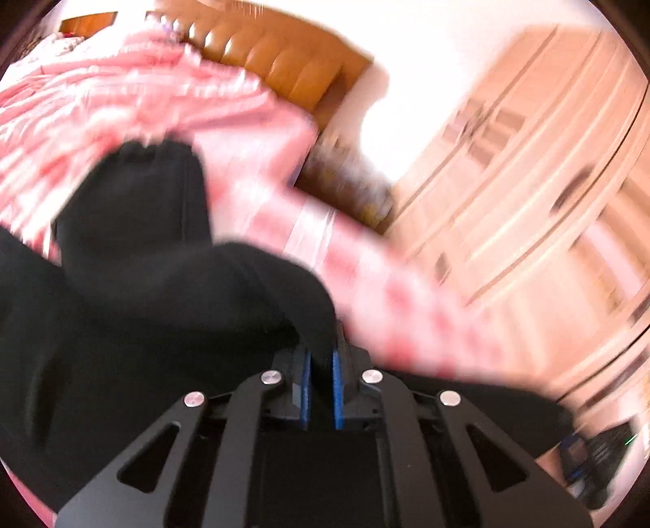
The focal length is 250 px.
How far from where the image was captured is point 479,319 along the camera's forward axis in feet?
1.83

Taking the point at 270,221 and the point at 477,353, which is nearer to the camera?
the point at 270,221

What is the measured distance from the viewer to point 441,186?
110.2cm

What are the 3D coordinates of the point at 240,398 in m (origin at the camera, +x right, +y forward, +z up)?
(-0.025, 0.066, -0.039)

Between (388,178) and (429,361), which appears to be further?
(388,178)

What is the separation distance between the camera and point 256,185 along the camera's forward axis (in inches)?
15.50

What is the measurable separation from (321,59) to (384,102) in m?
0.49

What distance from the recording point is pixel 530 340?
436 millimetres

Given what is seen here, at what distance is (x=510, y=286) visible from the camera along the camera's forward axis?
0.56 m

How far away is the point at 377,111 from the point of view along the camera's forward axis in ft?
4.47

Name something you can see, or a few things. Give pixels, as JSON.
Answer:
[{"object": "pants", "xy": [163, 293]}]

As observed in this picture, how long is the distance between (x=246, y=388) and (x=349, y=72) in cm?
159.3

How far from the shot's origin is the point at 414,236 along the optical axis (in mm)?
1148

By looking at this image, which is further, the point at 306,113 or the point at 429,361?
the point at 306,113

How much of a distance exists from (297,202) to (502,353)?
606mm

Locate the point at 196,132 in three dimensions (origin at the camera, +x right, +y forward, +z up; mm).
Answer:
(-376, 595, 403)

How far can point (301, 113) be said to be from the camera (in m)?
1.20

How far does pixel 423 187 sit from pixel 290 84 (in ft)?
3.16
